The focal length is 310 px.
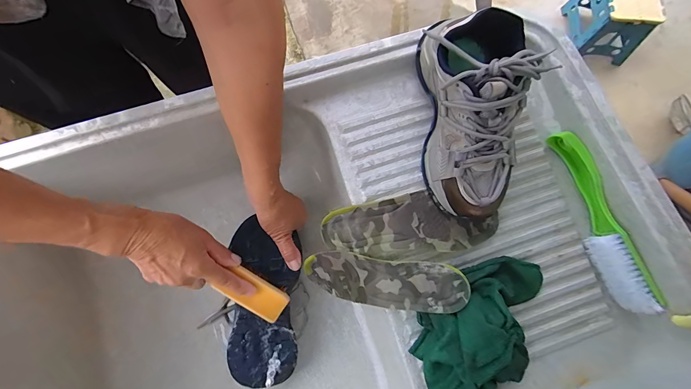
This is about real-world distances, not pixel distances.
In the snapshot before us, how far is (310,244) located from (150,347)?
11.63 inches

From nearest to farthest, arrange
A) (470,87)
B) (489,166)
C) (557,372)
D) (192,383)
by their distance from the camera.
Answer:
(470,87) → (489,166) → (557,372) → (192,383)

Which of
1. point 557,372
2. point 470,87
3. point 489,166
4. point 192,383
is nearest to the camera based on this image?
point 470,87

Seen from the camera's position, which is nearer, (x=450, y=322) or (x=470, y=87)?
(x=470, y=87)

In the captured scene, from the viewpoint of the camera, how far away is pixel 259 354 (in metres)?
0.444

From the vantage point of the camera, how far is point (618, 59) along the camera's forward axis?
135.5cm

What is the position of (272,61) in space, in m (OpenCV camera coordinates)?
(-0.069, -0.125, 0.294)

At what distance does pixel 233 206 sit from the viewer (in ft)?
1.807

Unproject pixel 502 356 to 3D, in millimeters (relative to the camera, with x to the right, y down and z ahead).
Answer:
(162, 167, 323)

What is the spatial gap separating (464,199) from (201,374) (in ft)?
1.534

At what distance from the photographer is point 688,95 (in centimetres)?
127.3

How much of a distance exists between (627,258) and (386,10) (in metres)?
1.422

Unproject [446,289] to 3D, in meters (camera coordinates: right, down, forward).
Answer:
(0.112, 0.107, 0.350)

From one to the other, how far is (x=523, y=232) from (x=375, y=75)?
28.5 centimetres

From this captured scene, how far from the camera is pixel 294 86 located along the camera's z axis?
0.400 metres

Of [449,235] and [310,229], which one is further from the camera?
[310,229]

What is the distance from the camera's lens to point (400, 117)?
41.5 centimetres

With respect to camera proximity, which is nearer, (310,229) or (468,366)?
(468,366)

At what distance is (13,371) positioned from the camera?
345 millimetres

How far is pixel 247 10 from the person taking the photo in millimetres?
256

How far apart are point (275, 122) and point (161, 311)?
1.267 feet

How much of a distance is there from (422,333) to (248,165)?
0.293m

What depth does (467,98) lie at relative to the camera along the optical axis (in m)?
0.317
